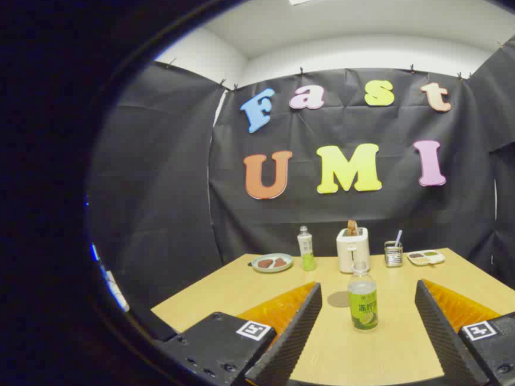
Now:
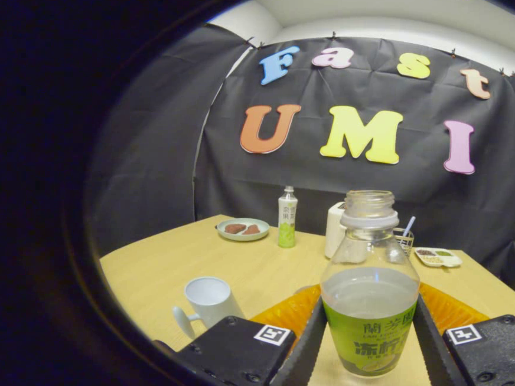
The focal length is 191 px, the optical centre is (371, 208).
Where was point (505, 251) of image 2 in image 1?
[490, 241]
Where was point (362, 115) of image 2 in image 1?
[344, 152]
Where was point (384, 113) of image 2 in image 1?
[362, 146]
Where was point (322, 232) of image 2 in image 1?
[335, 254]
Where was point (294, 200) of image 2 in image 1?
[309, 236]
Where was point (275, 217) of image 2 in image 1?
[296, 250]
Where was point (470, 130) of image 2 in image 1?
[436, 146]
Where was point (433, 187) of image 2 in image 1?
[413, 201]
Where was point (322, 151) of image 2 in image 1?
[319, 189]
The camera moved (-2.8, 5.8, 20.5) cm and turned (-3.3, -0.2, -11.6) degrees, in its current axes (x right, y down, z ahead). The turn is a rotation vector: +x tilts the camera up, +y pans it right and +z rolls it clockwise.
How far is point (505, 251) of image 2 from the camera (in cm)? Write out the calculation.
Match in image 1: (490, 241)
Lens distortion: too large to triangulate
Depth by eye ≈ 82.1 cm
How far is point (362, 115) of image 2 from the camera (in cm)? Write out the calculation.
Match in image 1: (344, 152)
Lens distortion: too large to triangulate
Depth by eye ≈ 78.5 cm
